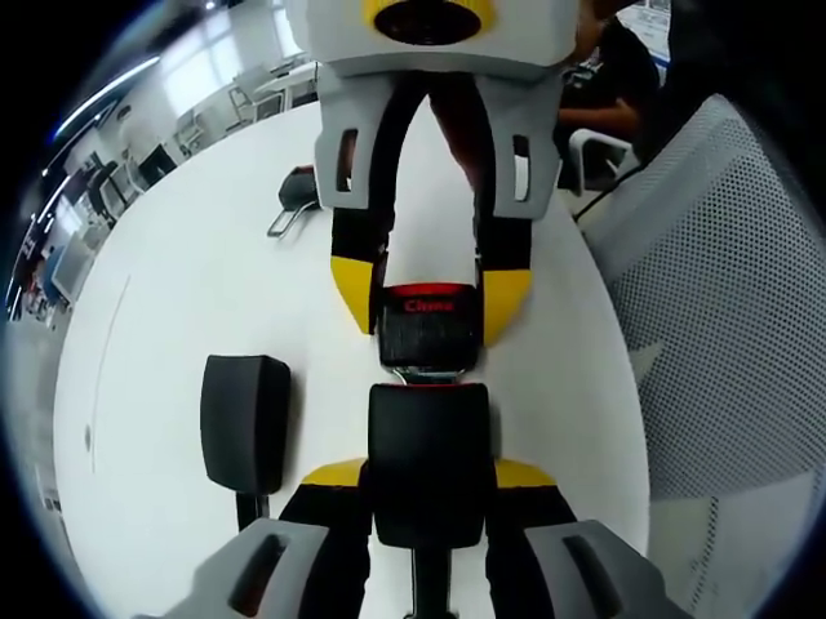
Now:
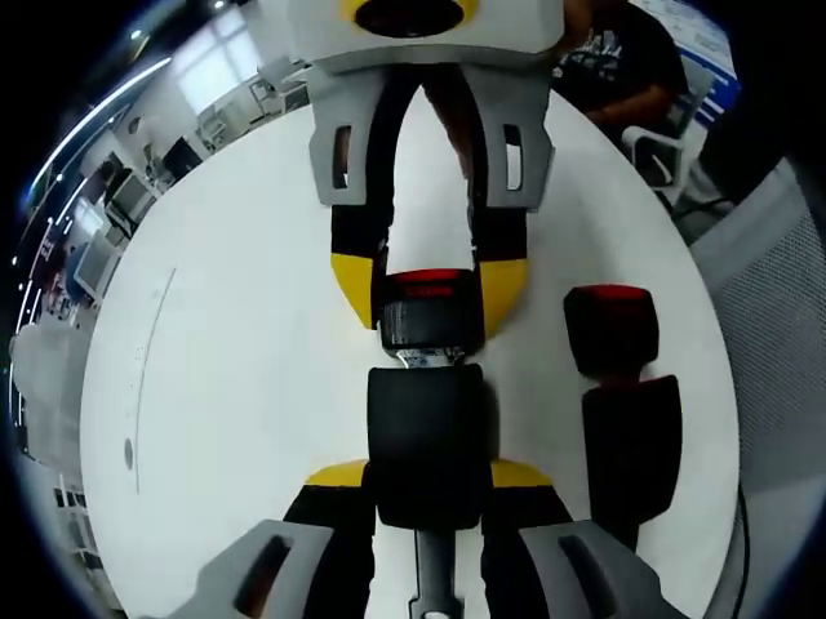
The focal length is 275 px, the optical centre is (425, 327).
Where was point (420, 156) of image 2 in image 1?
hidden
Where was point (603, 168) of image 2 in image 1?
hidden
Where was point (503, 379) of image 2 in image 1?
[314, 372]
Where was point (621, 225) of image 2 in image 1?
hidden
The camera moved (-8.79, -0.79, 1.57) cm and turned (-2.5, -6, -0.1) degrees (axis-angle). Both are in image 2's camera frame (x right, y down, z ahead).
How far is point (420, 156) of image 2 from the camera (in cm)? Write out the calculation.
In image 1: hidden, so can't triangulate
Depth by eye ~ 22.4 cm
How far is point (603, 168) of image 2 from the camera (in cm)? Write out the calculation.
In image 1: hidden, so can't triangulate
Depth by eye ~ 19.6 cm
